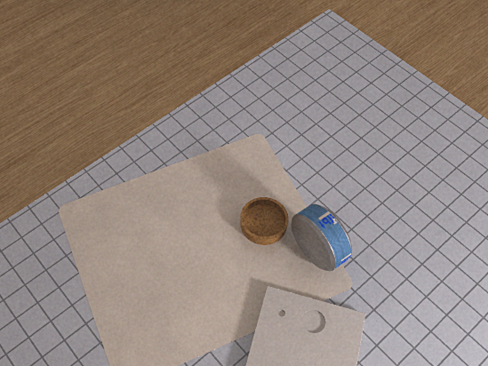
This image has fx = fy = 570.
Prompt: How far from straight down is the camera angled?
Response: 32 deg.

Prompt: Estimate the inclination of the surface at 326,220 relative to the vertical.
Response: 89 deg.

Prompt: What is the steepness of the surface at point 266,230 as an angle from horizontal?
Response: 0 deg.

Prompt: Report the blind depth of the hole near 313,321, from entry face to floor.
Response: 0.003 metres.

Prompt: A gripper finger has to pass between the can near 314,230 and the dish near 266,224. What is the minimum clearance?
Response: 0.010 metres.

